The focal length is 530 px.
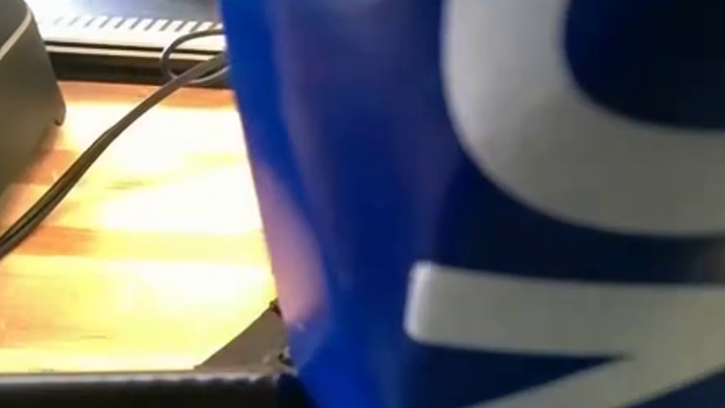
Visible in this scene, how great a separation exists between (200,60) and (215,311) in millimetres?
173

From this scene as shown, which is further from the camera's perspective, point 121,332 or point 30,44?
point 30,44

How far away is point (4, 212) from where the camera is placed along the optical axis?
0.769ft

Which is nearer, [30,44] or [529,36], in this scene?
[529,36]

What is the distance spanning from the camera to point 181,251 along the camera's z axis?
0.756 feet

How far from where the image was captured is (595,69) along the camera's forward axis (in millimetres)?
40

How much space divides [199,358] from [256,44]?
0.554 ft

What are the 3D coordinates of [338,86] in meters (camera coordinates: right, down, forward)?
(-0.002, -0.010, 0.045)

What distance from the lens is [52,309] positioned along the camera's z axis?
0.204 meters

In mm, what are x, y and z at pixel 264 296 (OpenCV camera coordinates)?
(-40, 37, 217)

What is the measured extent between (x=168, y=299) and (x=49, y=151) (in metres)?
0.120

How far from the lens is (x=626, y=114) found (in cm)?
4.2

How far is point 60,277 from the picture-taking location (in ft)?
0.705

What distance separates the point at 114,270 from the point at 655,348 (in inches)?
8.44

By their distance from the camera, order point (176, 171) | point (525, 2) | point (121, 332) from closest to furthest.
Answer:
point (525, 2) < point (121, 332) < point (176, 171)

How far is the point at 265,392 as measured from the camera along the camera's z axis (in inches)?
1.41

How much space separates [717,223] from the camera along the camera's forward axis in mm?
46

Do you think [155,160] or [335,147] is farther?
[155,160]

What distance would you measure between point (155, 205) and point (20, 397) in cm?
22.8

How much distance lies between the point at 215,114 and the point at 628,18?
0.294 metres

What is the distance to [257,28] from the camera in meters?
0.048

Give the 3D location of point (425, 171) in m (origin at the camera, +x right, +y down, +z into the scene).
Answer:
(0.005, -0.003, 0.045)

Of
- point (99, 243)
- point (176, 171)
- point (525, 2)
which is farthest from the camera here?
point (176, 171)
